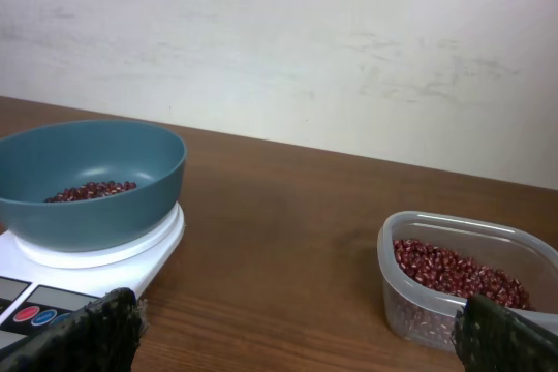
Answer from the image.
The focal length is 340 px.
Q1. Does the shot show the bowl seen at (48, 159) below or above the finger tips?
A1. above

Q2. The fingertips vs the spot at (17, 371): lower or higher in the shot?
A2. higher

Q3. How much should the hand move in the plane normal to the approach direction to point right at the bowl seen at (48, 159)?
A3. 26.3 cm left and 4.6 cm down

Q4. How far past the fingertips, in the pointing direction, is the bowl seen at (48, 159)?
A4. 24.7 cm

